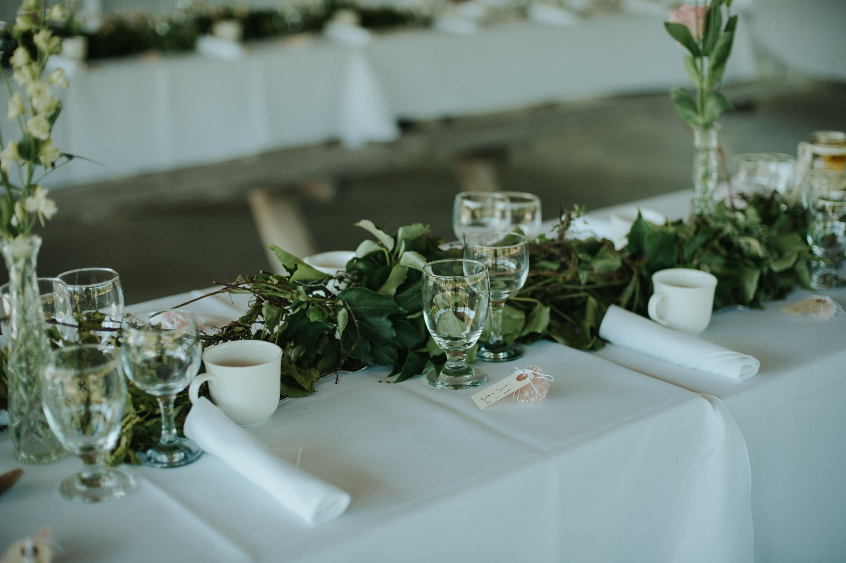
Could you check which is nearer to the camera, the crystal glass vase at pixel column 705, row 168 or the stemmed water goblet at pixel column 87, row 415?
the stemmed water goblet

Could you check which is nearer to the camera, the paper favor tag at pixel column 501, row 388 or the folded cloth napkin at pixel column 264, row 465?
the folded cloth napkin

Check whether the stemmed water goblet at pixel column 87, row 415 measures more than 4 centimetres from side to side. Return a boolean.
true

